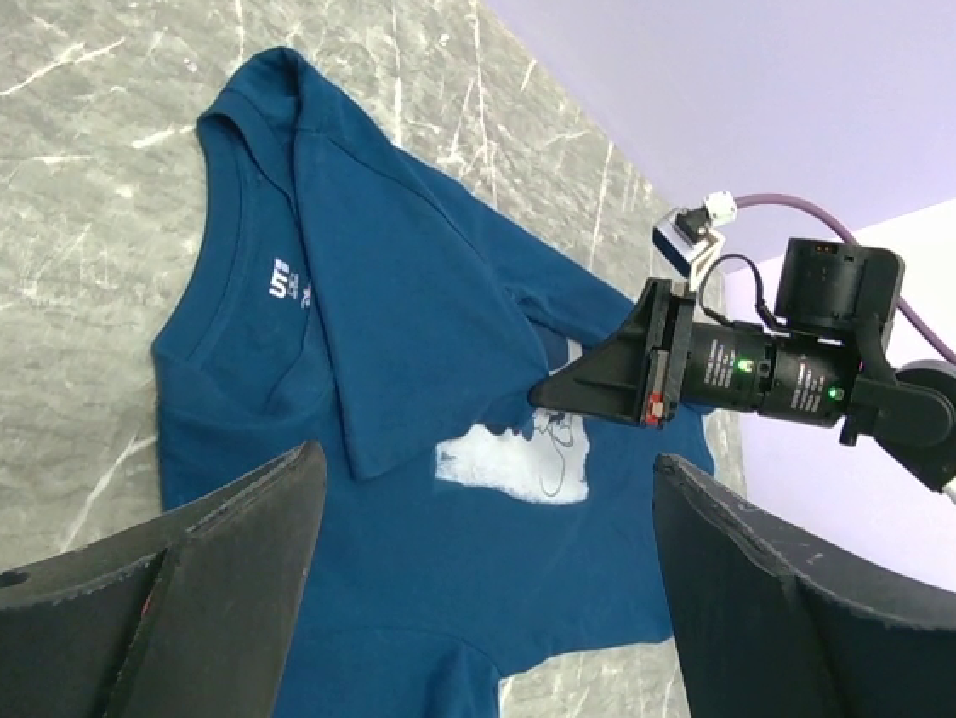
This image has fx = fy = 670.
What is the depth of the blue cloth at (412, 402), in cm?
41.3
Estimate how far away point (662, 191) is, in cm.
86.9
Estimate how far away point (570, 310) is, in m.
0.601
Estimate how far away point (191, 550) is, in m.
0.089
